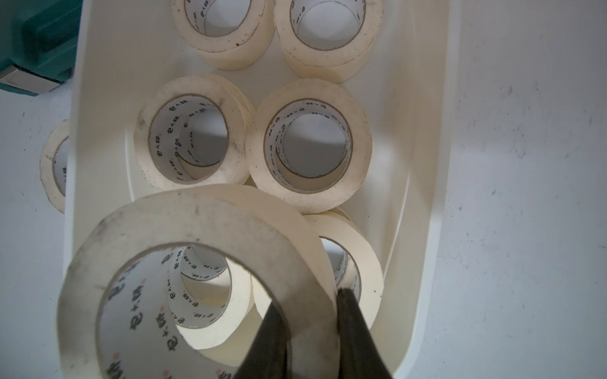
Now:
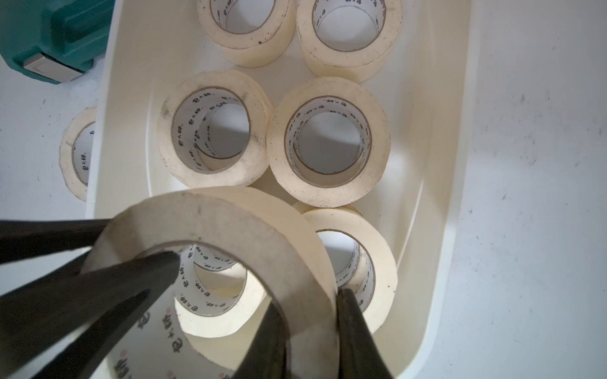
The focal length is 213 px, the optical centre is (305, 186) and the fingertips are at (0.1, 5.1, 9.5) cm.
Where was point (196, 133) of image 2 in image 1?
[177, 141]
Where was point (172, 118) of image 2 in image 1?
[148, 129]
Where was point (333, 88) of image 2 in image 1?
[311, 90]
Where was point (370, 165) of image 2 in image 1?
[352, 169]
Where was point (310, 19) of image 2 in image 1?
[288, 18]
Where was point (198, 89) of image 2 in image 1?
[173, 97]
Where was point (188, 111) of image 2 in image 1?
[165, 120]
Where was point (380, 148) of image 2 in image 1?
[361, 151]
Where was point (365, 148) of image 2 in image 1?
[348, 149]
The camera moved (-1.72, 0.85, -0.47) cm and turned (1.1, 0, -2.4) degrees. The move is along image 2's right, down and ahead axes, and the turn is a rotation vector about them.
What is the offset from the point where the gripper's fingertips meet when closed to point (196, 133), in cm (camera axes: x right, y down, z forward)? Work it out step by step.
Same point in image 1: (177, 141)
Lens distortion: small
Without the rotation = (177, 141) rotated by (-1.1, 0, 2.4) degrees = (179, 140)
Parallax in x = 179 - 196 = -17 px
Pixels from centre = 179 - 305 = -126 px
Depth = (focal length * move right - pixels from centre * move ahead) / parallax = (213 * (-1.72) - (-126) * (-0.47)) / (-17) = (-366.36 - 59.22) / (-17) = -425.58 / (-17) = 25.0 cm
Right of the camera: about -12.8 cm
Down from the camera: about -5.8 cm
From the fingertips = (right, down, depth) - fingertips = (-12.8, -5.8, 25.0) - (0.1, 5.1, 9.5) = (-12.9, -10.9, 15.5) cm
Between the fingers? no
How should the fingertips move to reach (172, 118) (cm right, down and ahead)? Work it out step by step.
Same point in image 1: (148, 129)
Lens distortion: small
Without the rotation = (148, 129) rotated by (-1.1, 0, 2.4) degrees = (151, 127)
Parallax in x = 151 - 172 = -21 px
Pixels from centre = 151 - 305 = -154 px
Depth = (focal length * move right - pixels from centre * move ahead) / parallax = (213 * (-1.72) - (-154) * (-0.47)) / (-21) = (-366.36 - 72.38) / (-21) = -438.74 / (-21) = 20.9 cm
Right of the camera: about -13.2 cm
Down from the camera: about -6.2 cm
From the fingertips = (right, down, depth) - fingertips = (-13.2, -6.2, 20.9) - (0.1, 5.1, 9.5) = (-13.3, -11.3, 11.4) cm
Between the fingers? no
